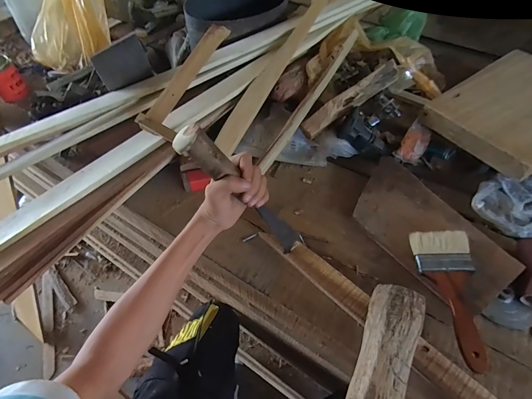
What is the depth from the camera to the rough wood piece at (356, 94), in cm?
57.7
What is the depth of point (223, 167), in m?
0.38
